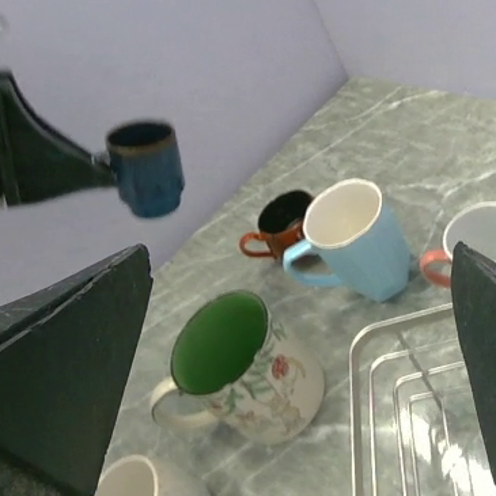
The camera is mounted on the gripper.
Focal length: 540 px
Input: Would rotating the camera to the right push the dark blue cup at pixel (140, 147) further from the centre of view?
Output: Yes
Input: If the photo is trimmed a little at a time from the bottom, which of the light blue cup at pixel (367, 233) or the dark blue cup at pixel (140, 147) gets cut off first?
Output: The light blue cup
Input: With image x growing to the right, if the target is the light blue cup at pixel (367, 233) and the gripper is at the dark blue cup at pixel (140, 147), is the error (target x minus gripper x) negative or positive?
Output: Positive
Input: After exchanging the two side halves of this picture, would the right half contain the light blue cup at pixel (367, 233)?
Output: No
